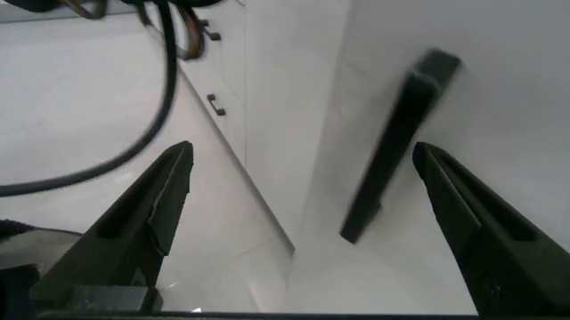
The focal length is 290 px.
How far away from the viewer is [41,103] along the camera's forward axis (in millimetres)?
1149

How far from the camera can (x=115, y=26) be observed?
166.8cm

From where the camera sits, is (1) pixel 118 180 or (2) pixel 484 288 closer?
(2) pixel 484 288

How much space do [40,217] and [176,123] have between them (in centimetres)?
50.9

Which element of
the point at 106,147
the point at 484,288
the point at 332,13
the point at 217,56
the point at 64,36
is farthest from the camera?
the point at 64,36

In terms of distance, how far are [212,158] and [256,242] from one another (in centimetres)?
35.4

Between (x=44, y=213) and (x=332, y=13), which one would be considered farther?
(x=44, y=213)

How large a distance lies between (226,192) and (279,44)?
56.8 centimetres

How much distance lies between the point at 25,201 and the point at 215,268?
0.607 m

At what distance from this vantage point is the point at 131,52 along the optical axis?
1.467 m

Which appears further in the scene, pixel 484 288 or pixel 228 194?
pixel 228 194

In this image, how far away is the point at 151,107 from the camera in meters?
1.185

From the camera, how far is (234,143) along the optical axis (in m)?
0.792

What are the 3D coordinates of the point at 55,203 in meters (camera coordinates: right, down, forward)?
(-0.656, 0.133, 0.844)

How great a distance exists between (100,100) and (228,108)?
74.9 centimetres

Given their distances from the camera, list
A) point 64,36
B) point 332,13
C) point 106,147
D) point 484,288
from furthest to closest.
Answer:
point 64,36, point 106,147, point 332,13, point 484,288

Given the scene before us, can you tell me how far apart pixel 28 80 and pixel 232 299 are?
1.297 m

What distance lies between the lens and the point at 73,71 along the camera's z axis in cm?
131.6

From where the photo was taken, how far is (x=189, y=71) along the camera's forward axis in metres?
1.032

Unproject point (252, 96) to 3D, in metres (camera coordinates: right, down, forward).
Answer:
(-0.060, -0.124, 0.591)

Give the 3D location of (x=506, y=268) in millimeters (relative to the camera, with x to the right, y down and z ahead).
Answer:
(57, 28, 73)

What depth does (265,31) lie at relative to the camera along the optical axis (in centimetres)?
47.3

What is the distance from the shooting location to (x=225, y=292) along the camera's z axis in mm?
698
